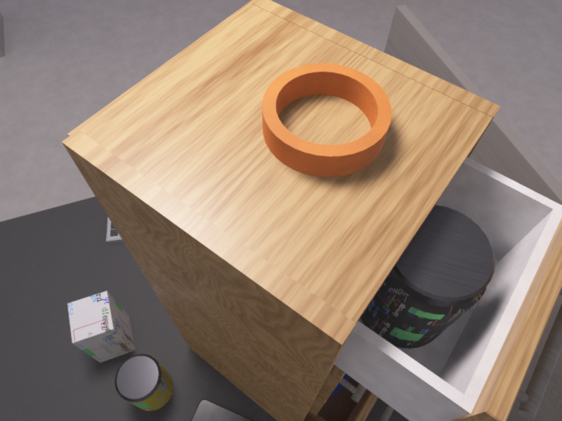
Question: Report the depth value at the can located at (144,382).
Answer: approx. 687 mm

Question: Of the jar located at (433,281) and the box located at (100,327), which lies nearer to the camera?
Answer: the jar

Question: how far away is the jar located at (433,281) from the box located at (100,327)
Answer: approx. 592 mm

